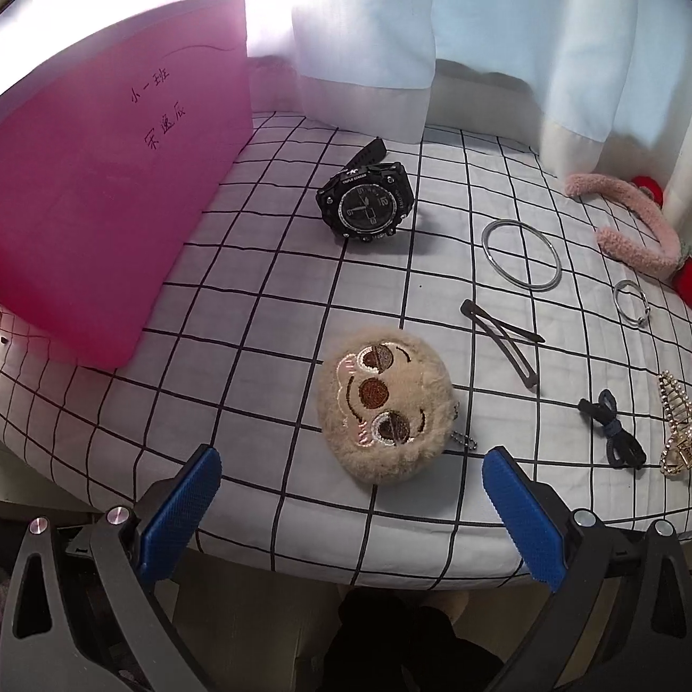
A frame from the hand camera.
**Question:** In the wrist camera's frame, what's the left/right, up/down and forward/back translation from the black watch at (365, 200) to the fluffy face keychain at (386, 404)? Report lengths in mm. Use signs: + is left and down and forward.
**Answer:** (-6, 125, -59)

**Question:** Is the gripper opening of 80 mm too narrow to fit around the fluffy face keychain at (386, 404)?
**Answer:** No

